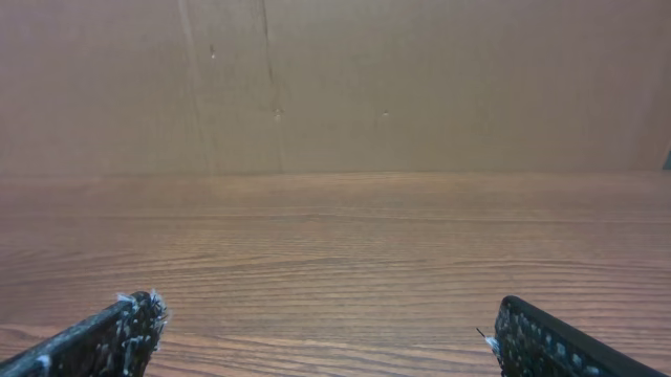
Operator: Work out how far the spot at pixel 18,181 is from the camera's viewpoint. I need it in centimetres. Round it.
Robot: The distance between the lens and the spot at pixel 18,181 is 70 centimeters.
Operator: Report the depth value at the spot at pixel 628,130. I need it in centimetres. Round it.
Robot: From the lens, the spot at pixel 628,130 is about 55 centimeters away.
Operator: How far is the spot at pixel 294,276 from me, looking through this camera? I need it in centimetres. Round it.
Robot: The z-distance from the camera to the spot at pixel 294,276 is 38 centimeters.
